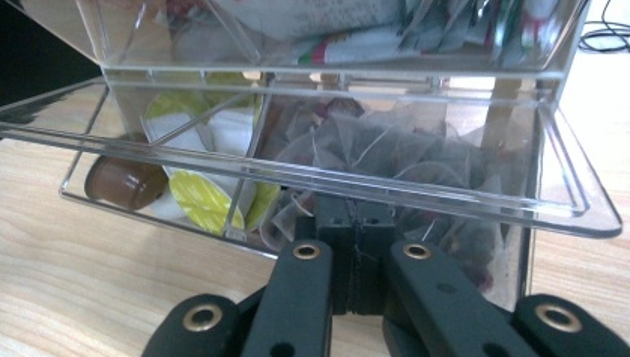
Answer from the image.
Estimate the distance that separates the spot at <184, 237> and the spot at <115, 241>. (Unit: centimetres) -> 6.4 centimetres
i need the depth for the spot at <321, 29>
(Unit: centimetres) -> 15.1 centimetres
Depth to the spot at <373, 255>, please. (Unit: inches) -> 3.2 inches
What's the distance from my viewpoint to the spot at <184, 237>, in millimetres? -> 267 millimetres
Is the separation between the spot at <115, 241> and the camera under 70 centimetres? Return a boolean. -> true
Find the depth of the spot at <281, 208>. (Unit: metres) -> 0.176 metres
